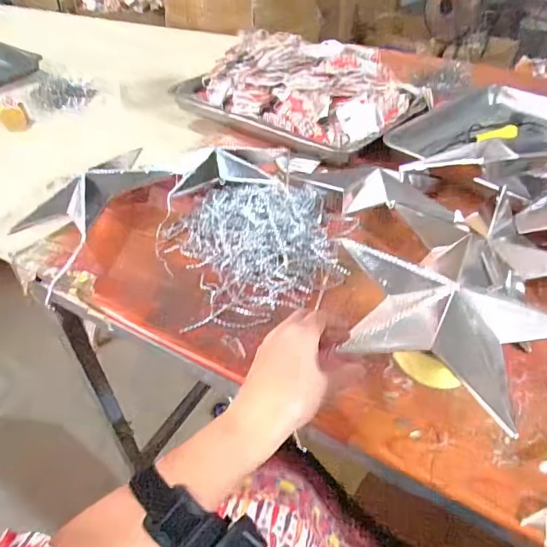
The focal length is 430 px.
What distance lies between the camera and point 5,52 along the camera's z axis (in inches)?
53.20

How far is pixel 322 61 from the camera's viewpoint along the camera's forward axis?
83.9 centimetres

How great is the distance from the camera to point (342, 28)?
237.9cm

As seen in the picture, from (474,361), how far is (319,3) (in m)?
2.349

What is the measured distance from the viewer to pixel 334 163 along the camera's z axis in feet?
2.641

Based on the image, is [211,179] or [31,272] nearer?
[31,272]

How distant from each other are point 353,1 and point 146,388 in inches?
89.10

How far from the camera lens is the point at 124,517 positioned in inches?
11.98

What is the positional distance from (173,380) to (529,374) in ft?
2.930

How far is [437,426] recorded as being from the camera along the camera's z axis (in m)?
0.422

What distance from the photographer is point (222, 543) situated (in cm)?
31.3

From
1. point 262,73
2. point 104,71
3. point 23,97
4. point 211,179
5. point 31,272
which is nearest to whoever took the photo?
point 31,272

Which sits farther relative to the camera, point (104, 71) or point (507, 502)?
point (104, 71)

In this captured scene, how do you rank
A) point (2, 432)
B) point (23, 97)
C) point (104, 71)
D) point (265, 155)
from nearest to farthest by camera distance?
1. point (265, 155)
2. point (23, 97)
3. point (104, 71)
4. point (2, 432)

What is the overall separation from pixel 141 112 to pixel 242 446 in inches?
39.74

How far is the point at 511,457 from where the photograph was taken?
0.400 metres

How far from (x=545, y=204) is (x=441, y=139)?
0.384 meters

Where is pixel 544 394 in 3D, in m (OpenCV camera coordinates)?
(0.282, 0.126, 0.449)

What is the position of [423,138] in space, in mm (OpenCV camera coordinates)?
(313, -284, 905)

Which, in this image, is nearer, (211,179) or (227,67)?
(211,179)

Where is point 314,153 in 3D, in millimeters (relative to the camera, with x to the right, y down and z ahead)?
(78, -229, 825)

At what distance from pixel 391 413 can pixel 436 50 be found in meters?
2.295

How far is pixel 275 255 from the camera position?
580mm
